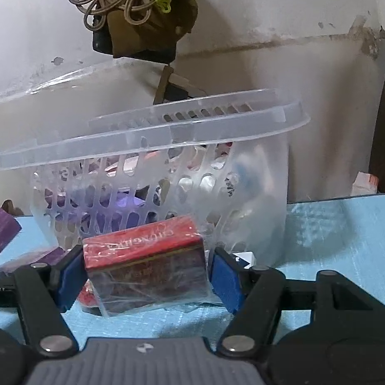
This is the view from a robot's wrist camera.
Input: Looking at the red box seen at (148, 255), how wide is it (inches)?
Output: 1.9 inches
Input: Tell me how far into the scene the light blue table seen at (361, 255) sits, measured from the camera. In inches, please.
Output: 8.0 inches
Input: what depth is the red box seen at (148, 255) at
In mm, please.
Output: 120 millimetres
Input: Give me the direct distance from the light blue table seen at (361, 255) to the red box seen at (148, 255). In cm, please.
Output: 19.4 centimetres
